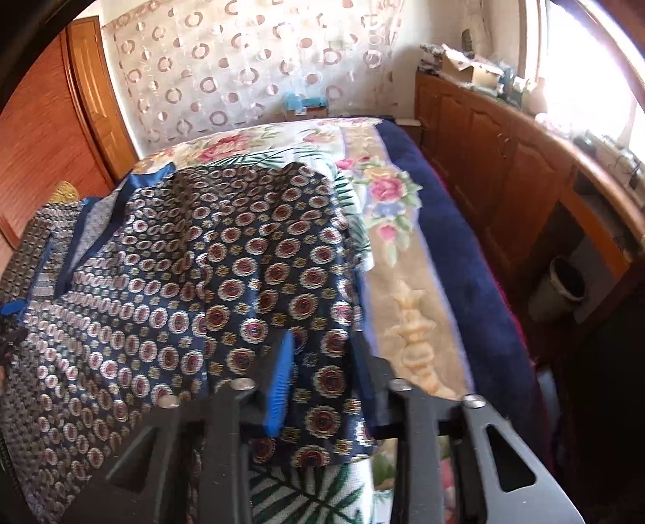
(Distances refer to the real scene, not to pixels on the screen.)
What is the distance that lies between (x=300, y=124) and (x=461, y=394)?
4.166 feet

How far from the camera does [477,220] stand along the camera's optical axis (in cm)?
111.4

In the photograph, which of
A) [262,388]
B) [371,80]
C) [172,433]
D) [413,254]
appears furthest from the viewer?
[371,80]

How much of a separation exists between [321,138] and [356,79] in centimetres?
96.7

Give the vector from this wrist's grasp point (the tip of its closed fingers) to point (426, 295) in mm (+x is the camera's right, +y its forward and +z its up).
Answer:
(194, 309, -3)

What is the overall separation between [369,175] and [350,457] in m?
0.743

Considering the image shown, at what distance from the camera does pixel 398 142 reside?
905 millimetres

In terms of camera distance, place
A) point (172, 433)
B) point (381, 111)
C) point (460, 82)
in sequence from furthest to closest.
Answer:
1. point (381, 111)
2. point (460, 82)
3. point (172, 433)

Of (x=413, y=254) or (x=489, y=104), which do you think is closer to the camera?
(x=413, y=254)

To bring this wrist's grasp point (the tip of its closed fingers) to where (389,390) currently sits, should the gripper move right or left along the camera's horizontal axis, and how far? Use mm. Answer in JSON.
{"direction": "right", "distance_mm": 22}

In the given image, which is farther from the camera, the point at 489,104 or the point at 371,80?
the point at 371,80

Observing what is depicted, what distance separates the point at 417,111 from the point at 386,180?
55.30 inches

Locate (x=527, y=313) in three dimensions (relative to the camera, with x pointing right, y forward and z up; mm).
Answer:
(953, 859, -184)

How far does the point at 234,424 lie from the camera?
0.058m

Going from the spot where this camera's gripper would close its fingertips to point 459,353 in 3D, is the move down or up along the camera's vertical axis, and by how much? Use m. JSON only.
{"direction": "down", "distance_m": 0.095}

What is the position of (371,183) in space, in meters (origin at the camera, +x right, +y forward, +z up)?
(0.146, 0.688, 0.265)

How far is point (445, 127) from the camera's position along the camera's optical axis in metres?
1.225

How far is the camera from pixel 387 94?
4.859ft

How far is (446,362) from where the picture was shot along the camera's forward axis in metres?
0.351

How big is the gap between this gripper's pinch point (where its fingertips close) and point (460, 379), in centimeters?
32.3

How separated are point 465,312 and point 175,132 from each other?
2284 millimetres

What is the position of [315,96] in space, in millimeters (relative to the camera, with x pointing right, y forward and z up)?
(-44, 1508, 1306)

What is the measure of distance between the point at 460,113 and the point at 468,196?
1.593 feet

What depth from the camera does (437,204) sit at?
61.2 cm

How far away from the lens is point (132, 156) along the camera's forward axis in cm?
154.9

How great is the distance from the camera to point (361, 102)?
5.058 ft

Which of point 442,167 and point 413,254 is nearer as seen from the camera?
point 413,254
